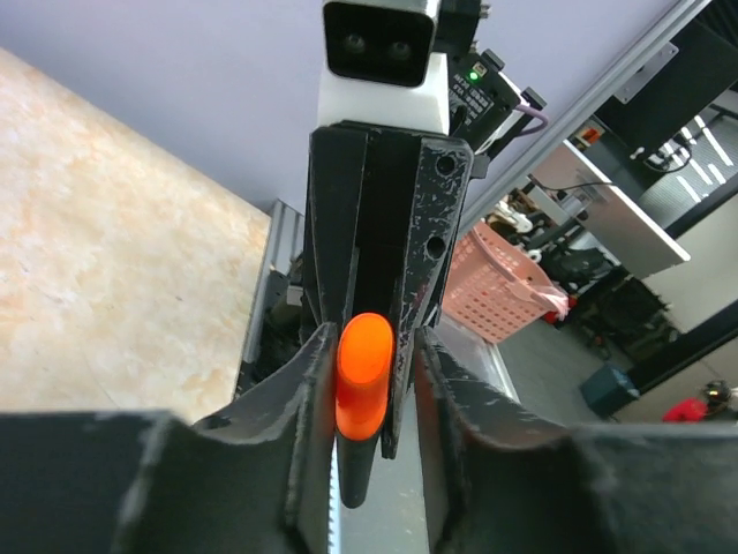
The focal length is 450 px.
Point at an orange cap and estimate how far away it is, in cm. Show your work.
Location: (367, 339)
Opposite edges: (338, 373), (388, 379)
Size in the image = sqrt((388 - 338)^2 + (379 - 373)^2) = 50 px
Actual size: about 1.4 cm
Distance = focal length * actual size / size in the image = 450 * 1.4 / 50 = 12.6 cm
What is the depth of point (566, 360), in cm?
387.3
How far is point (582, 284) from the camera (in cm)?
440.3
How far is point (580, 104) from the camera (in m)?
0.732
